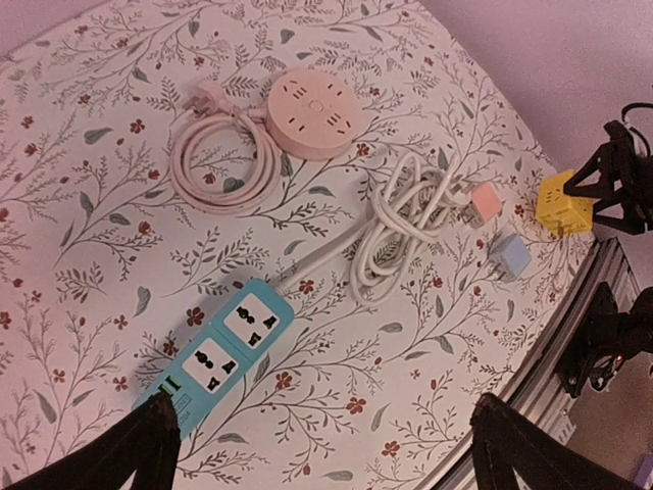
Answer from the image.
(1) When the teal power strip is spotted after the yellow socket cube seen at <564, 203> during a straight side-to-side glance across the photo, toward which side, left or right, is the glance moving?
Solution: Left
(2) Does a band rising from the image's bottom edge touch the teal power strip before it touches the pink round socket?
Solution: Yes
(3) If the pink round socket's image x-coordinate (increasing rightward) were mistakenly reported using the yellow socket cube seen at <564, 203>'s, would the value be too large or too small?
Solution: Too large
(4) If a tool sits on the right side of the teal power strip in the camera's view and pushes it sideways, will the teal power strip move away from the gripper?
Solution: Yes
